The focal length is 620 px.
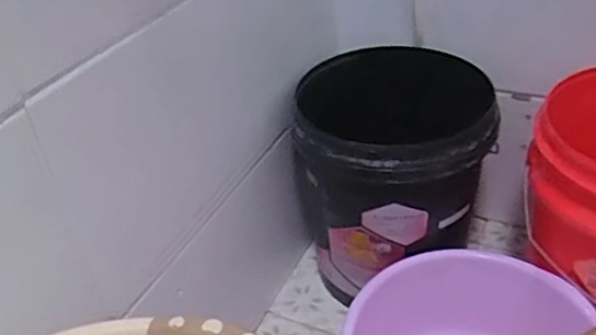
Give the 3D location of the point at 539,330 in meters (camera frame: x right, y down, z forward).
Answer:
(0.364, 0.245, 0.938)

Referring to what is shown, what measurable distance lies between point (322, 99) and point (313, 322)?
39.5 centimetres

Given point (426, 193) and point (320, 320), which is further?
point (320, 320)

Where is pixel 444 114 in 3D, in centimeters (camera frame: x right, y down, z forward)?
(24.2, -8.8, 102.8)

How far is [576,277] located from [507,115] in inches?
13.40

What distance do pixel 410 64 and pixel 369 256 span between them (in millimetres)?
332

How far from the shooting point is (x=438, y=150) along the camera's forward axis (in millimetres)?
858

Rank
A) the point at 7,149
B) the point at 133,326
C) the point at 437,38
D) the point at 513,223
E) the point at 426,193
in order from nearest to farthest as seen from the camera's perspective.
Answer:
the point at 133,326
the point at 426,193
the point at 7,149
the point at 513,223
the point at 437,38

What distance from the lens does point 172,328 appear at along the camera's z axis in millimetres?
538

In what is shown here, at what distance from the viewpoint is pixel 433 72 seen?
3.404ft

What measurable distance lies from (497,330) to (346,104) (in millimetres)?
438

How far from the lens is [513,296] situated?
940mm

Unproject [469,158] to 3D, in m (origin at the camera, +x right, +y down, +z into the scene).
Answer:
(0.242, -0.013, 0.880)

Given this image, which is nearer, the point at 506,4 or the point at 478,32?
the point at 506,4

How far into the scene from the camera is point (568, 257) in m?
0.863

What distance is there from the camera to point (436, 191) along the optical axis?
2.962 feet

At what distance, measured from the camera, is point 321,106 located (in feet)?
3.523

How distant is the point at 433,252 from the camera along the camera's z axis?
966 mm

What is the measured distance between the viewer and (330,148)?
0.886 meters

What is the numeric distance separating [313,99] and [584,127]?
1.413 ft

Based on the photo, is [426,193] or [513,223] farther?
[513,223]

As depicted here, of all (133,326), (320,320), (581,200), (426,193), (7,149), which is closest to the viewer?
(133,326)

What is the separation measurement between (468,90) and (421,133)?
10.3 cm
